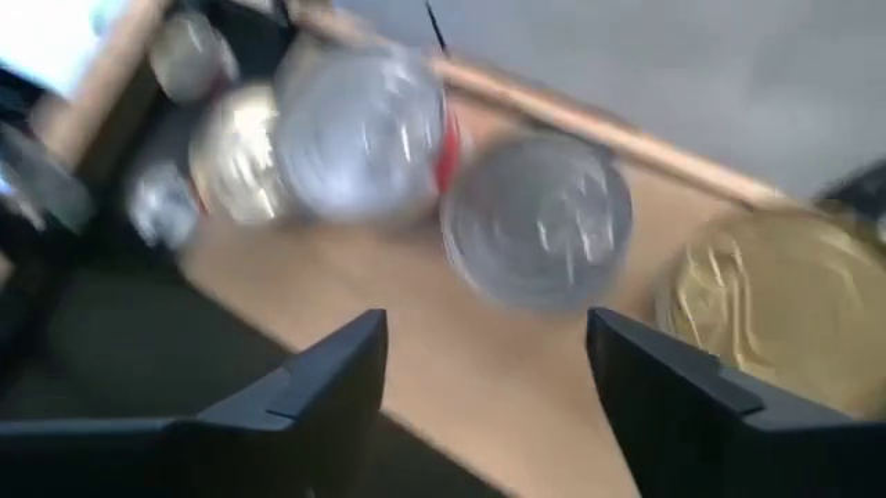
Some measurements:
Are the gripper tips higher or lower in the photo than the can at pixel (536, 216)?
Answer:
lower
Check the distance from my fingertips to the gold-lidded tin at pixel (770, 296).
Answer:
13.3 cm
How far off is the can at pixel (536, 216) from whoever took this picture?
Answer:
20.6 cm
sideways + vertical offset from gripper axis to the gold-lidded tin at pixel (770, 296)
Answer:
right by 11.6 cm / down by 2.4 cm
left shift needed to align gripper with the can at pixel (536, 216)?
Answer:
nope
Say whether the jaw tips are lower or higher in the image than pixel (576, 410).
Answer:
higher
